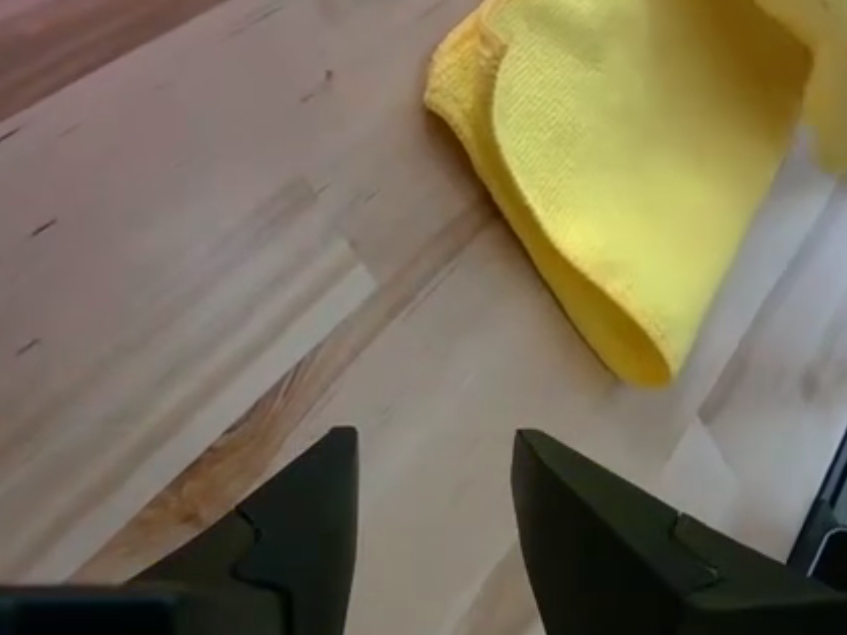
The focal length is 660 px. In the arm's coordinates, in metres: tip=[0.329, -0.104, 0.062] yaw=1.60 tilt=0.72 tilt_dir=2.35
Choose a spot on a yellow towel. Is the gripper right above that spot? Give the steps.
Yellow towel: at (618, 83)
Spot straight below the gripper: (265, 449)
Error right in the picture ~ 0.132 m
Error up in the picture ~ 0.136 m
Picture right, in the arm's axes = (cos(yaw), sin(yaw)) = (cos(1.60), sin(1.60)) = (-0.029, 1.000)
Picture up, in the arm's axes = (-sin(yaw), cos(yaw)) = (-1.000, -0.029)
Move = error right * picture right + error up * picture up = 0.132 * (-0.029, 1.000) + 0.136 * (-1.000, -0.029) = (-0.140, 0.128) m
New position = tip + move = (0.329, -0.104) + (-0.140, 0.128) = (0.189, 0.024) m
Distance to move = sqrt((-0.140)**2 + 0.128**2) = 0.190 m
Lined up (within 0.02 m)? 0.190 >= 0.02, so no
